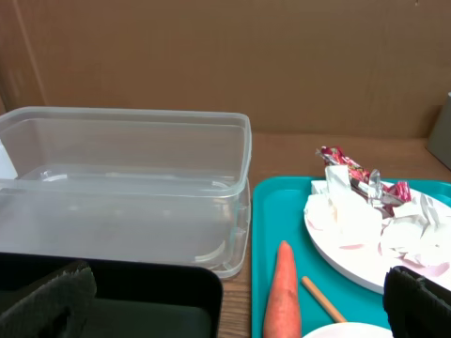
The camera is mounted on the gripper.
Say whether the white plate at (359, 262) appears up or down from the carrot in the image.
up
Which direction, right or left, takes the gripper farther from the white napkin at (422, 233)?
left
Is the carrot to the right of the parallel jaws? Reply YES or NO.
YES
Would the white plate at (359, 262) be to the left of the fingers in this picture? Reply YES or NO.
NO
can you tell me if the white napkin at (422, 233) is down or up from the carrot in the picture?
up
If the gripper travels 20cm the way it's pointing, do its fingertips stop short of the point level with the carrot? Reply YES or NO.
NO
